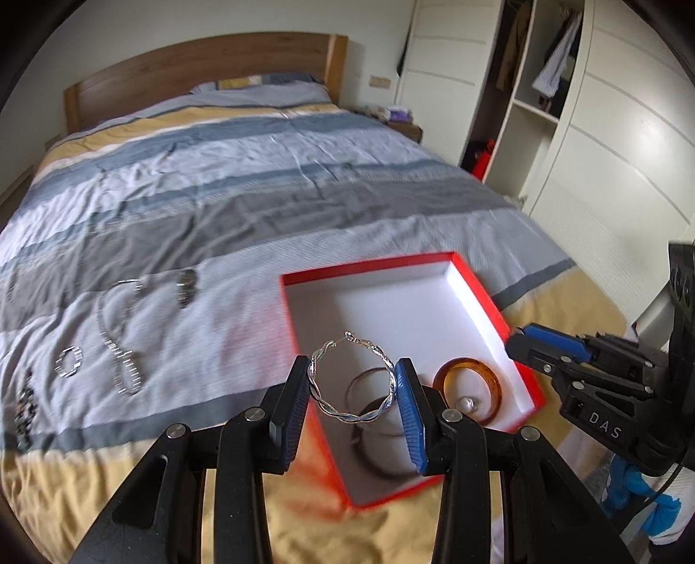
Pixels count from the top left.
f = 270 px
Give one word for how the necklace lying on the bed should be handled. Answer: Gently
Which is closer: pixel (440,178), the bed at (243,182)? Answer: the bed at (243,182)
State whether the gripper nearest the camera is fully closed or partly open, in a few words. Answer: Partly open
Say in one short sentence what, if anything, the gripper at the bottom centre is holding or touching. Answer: The gripper is holding a silver twisted hoop.
